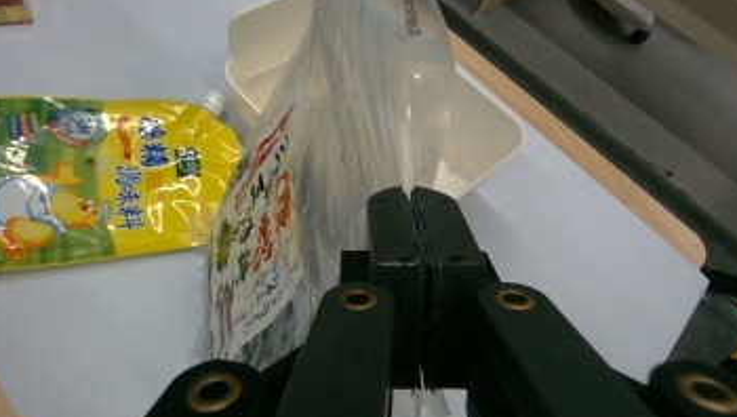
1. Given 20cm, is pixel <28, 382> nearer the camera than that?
no
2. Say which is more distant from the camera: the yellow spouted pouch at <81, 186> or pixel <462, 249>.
the yellow spouted pouch at <81, 186>
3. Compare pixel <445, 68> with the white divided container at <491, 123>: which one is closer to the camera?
pixel <445, 68>
